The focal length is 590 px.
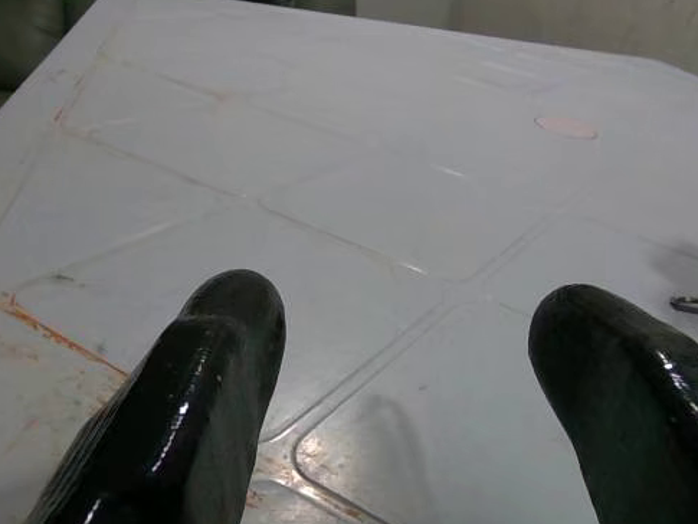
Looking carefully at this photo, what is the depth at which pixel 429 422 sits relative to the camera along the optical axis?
176mm

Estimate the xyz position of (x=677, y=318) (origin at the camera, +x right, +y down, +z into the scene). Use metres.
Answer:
(0.137, 0.024, 0.241)

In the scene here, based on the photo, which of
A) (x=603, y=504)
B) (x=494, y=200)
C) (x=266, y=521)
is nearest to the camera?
(x=603, y=504)

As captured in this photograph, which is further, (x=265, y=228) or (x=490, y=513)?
(x=265, y=228)

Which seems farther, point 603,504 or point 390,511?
point 390,511

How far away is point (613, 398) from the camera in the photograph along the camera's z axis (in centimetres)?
7.7

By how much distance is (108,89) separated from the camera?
1.299ft

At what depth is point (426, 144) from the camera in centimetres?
38.8

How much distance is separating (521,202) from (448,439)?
0.191 metres

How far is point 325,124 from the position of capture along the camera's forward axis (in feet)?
1.295

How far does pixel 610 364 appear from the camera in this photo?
78mm

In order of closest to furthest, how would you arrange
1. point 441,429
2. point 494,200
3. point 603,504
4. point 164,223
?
1. point 603,504
2. point 441,429
3. point 164,223
4. point 494,200

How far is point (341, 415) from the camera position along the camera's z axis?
17.4 centimetres

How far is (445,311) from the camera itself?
226 mm

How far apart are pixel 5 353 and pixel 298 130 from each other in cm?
24.1

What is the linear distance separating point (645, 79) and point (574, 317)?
2.574 feet

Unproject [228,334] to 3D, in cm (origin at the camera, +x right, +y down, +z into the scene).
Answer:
(-1.5, 0.9, 7.6)

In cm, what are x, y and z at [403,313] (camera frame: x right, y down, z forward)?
(2.1, 1.9, 22.2)

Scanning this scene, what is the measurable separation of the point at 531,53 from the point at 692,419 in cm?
78.5

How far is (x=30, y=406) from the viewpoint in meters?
0.161

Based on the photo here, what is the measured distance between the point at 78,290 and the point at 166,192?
8.5 cm

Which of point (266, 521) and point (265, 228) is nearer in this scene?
point (266, 521)

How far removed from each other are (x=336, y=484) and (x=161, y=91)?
1.095ft
